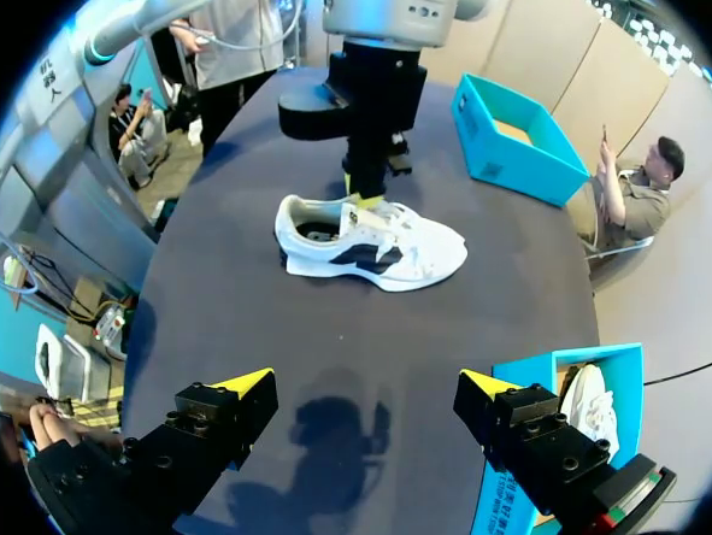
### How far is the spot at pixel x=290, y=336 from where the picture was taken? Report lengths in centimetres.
35 cm

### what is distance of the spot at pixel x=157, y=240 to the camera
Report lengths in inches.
27 in

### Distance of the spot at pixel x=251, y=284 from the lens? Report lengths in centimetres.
38 cm

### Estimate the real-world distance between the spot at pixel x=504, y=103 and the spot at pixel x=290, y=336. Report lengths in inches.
35 in

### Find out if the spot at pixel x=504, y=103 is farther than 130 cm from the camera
no

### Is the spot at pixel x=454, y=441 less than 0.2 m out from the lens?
no

